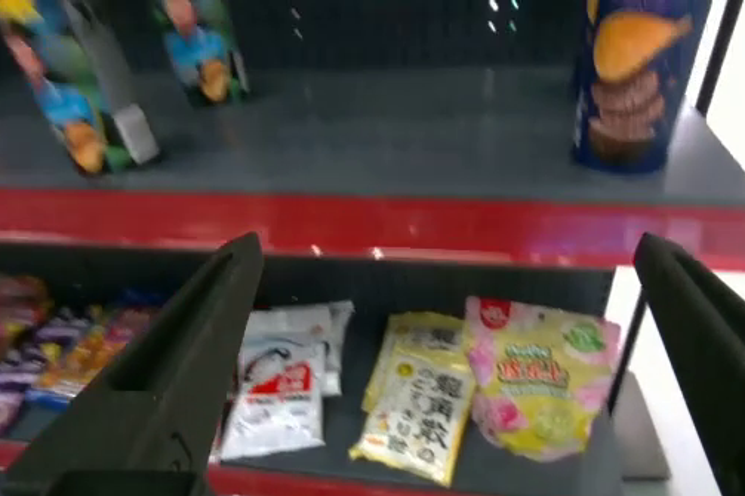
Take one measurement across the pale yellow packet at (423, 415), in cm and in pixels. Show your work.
Physical size ≈ 12.1 cm
Opposite edges: (377, 401), (463, 427)
Size in pixels = √((463 − 377)² + (427 − 401)²) = 90 px
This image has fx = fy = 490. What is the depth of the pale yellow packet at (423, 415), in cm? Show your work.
Distance from the camera = focal length × physical size / size in pixels = 490 × 12.1 / 90 = 65.9 cm
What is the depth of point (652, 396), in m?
1.283
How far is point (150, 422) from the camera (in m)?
0.072
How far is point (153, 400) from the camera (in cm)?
7.6
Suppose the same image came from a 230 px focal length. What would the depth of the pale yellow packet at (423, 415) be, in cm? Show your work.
Distance from the camera = focal length × physical size / size in pixels = 230 × 12.1 / 90 = 30.9 cm
